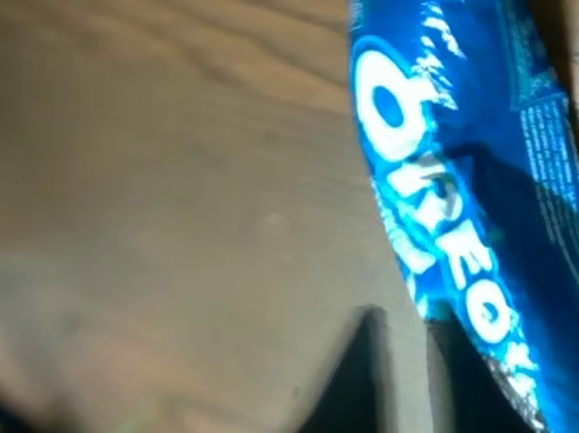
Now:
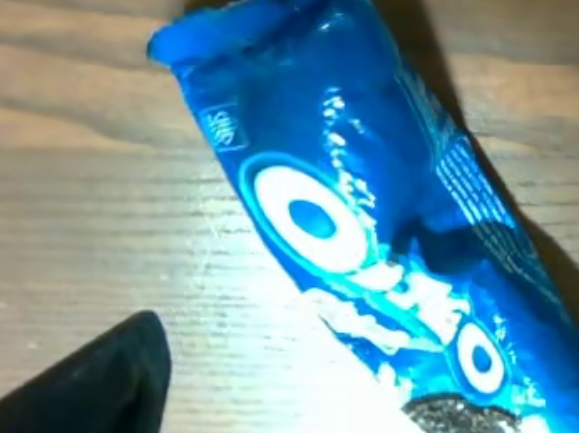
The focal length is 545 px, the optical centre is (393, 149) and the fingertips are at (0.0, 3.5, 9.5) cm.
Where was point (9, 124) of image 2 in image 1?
[313, 87]
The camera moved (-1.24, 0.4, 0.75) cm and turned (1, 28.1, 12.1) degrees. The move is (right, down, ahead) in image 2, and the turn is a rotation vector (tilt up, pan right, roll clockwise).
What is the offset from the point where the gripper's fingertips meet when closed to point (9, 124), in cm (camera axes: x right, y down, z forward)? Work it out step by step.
In image 1: (313, 87)
Lens distortion: small, but the parallax is too slight for a reliable depth
Depth ≈ 14.7 cm
Right of the camera = (x - centre x) * depth / focal length = (9 - 393) * 14.7 / 545 = -10.4 cm
Down from the camera = (y - centre y) * depth / focal length = (124 - 149) * 14.7 / 545 = -0.7 cm
Offset = (right, down, depth) - fingertips = (-10.4, -0.7, 14.7) - (0.0, 3.5, 9.5) = (-10.4, -4.2, 5.2) cm
Between the fingers? no
